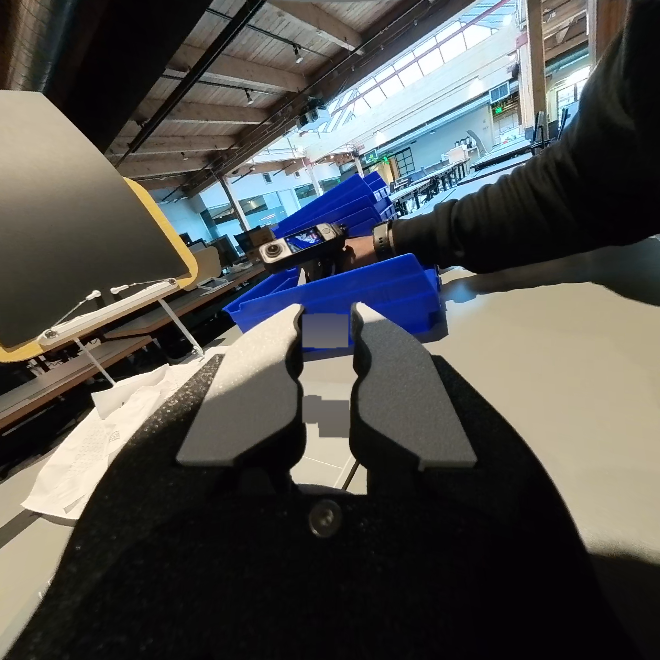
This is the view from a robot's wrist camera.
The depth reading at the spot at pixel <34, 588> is 21.5 centimeters.
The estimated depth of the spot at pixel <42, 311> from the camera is 41.2 centimeters.
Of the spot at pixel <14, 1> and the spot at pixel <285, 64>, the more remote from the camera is the spot at pixel <285, 64>.
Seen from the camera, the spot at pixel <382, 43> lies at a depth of 478.1 centimeters.
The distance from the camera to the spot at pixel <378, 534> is 4.7 centimeters.
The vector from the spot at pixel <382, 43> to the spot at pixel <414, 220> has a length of 655.0 centimeters.
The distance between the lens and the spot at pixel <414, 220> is 38.4 centimeters.
